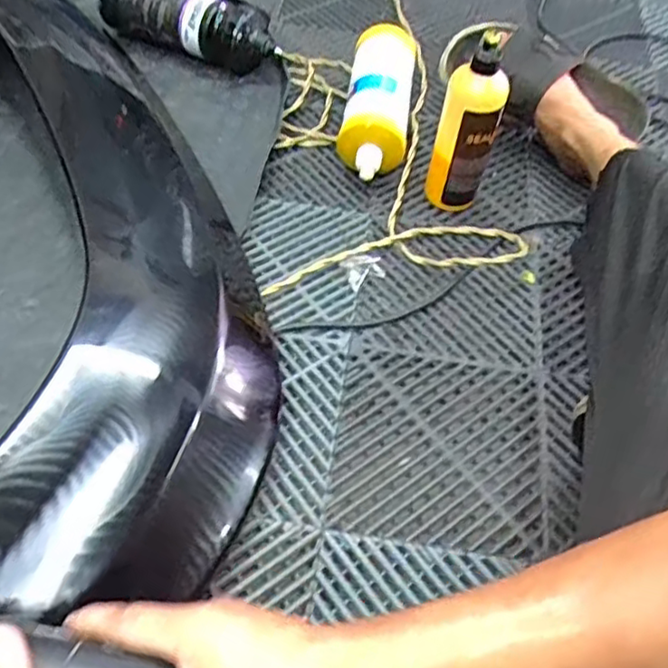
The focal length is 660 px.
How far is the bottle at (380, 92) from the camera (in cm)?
85.8
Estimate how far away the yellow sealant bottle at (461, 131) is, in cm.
75.4
